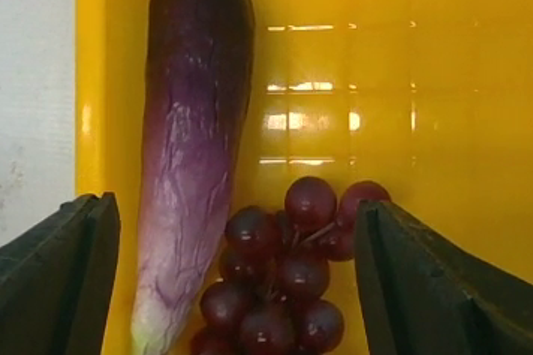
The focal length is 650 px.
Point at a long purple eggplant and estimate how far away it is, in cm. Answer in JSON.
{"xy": [193, 116], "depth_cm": 23.9}
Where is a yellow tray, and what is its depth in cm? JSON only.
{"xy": [515, 101], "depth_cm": 26.6}
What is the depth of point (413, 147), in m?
0.27
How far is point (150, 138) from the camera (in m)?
0.24
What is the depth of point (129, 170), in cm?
24.7
